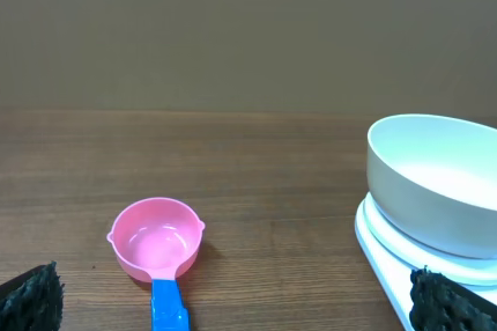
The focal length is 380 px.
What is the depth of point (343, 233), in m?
0.379
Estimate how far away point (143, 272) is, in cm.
28.6
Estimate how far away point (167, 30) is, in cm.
55.3
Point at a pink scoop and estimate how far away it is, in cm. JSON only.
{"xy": [155, 235], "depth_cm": 34.4}
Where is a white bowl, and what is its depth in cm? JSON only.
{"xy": [473, 190], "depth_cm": 37.3}
